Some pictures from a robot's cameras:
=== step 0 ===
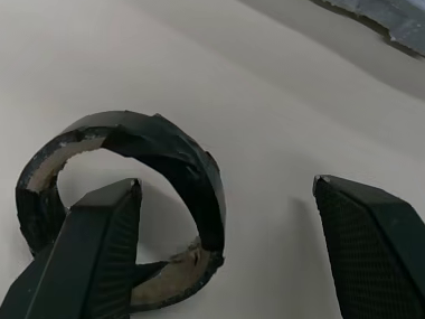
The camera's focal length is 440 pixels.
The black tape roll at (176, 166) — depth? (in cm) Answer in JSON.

{"value_cm": 7.8}

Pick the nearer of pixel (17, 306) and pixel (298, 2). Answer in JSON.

{"value": "pixel (17, 306)"}

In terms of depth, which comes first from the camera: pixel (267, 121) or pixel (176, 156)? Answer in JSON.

{"value": "pixel (176, 156)"}

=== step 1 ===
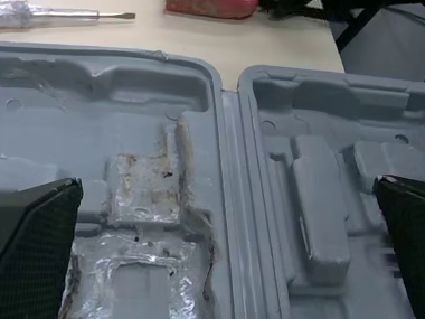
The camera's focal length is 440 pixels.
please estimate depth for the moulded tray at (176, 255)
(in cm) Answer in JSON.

{"value_cm": 16.9}

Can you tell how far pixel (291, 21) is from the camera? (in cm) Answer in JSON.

{"value_cm": 29.4}

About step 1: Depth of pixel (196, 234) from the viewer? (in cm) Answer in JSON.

{"value_cm": 17.0}

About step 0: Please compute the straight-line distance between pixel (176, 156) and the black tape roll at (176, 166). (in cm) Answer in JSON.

{"value_cm": 0.2}

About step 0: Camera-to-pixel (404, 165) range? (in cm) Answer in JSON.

{"value_cm": 12.1}

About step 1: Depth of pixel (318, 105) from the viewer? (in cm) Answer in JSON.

{"value_cm": 22.7}

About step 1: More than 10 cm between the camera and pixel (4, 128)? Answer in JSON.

{"value": true}

